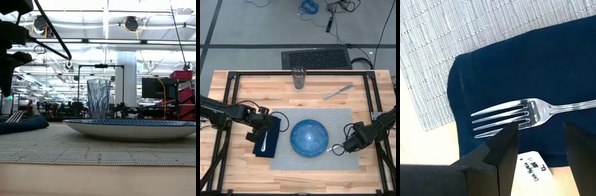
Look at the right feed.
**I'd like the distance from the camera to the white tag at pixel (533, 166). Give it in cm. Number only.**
16.2

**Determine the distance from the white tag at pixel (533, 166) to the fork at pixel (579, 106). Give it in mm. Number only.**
71

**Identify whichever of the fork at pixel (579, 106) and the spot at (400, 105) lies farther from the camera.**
spot at (400, 105)

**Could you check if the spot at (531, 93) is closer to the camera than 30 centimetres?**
yes

